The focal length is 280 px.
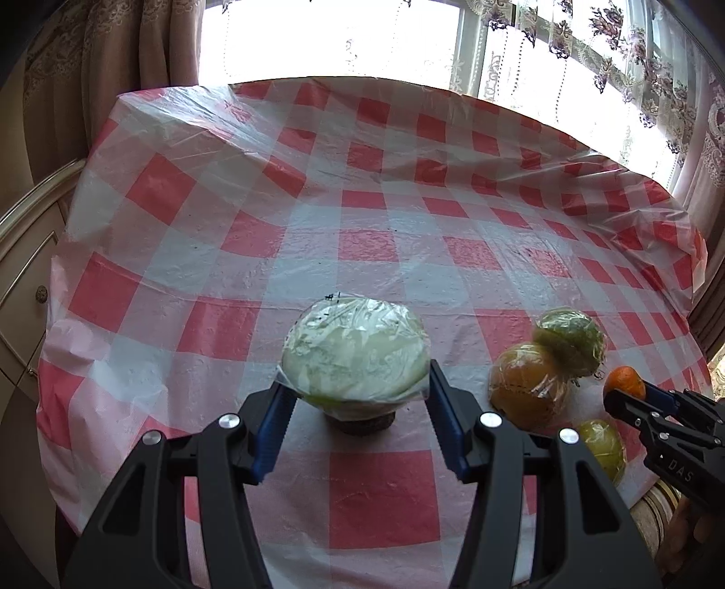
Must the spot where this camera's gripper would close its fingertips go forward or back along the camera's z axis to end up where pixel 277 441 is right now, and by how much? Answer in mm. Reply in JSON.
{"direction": "back", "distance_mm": 51}

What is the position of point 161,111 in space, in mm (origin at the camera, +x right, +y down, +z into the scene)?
(-211, -197, 187)

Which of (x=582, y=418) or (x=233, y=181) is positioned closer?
(x=582, y=418)

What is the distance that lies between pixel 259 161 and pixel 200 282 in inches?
6.36

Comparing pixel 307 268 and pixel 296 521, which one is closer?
pixel 296 521

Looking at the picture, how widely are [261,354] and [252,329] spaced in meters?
0.024

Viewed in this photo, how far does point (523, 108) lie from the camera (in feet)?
1.566

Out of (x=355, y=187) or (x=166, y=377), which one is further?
(x=355, y=187)

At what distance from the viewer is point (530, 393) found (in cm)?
13.8

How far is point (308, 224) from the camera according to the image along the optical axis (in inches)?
11.67

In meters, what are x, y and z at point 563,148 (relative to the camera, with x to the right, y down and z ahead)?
(0.463, -0.342, 0.444)

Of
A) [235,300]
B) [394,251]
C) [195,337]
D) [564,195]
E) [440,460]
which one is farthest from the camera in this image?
[564,195]

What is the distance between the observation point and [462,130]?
1.466 feet

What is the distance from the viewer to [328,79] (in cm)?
38.9

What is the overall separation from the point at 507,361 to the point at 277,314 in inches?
6.47

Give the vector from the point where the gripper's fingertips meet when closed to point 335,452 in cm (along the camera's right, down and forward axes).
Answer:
(-1.4, 4.8, 0.3)

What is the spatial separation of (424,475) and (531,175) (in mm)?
558

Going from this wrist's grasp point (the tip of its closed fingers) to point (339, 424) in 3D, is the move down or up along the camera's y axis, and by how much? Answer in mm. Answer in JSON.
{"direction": "down", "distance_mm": 34}

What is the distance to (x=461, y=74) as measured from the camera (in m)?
0.493

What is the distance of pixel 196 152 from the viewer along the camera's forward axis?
22.2 cm

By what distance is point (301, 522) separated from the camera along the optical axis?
0.338 ft

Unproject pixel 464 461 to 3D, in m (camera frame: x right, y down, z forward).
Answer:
(0.028, 0.044, 0.062)

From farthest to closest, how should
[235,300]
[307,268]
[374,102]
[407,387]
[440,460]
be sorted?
[374,102]
[307,268]
[235,300]
[440,460]
[407,387]

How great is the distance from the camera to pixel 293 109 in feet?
1.255

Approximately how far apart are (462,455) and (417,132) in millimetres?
514

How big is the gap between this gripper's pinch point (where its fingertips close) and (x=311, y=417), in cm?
4.7

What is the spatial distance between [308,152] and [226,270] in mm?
247
